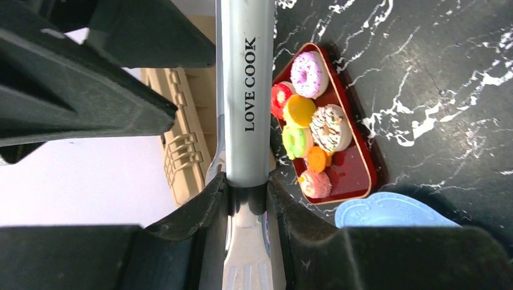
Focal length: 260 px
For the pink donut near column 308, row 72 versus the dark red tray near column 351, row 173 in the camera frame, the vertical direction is up.
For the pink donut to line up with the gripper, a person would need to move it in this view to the left.
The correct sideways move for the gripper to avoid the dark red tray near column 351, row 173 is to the left.
